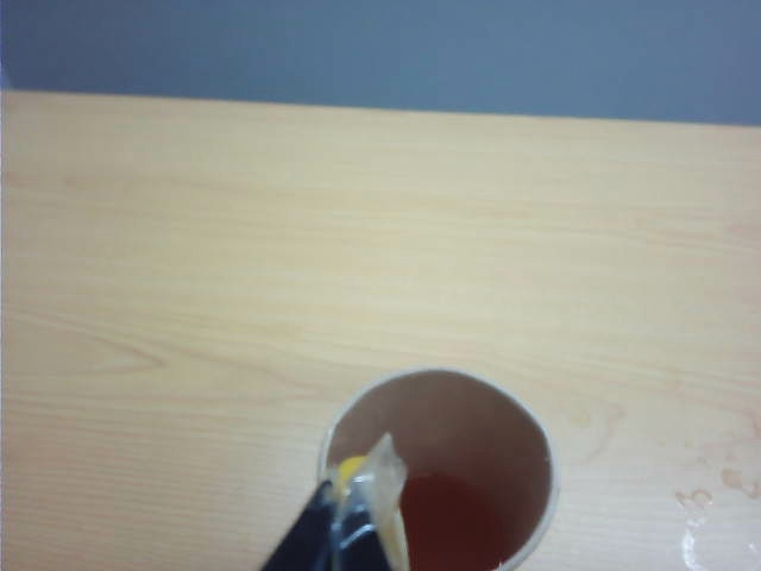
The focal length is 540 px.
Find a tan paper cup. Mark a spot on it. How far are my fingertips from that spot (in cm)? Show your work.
Where the fingertips would meet: pixel (337, 503), depth ≈ 9.5 cm
Tan paper cup: pixel (453, 422), depth ≈ 20.3 cm
Ahead = object depth - fingertip depth = 20.3 - 9.5 = 10.8 cm
Right of the fingertips ≈ 3.3 cm
Down from the fingertips ≈ 1.3 cm
Distance = √(ahead² + right² + down²) = √(10.8² + 3.3² + 1.3²) = 11.4 cm
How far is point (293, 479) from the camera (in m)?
0.265
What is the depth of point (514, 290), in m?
0.367
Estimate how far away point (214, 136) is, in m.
0.555
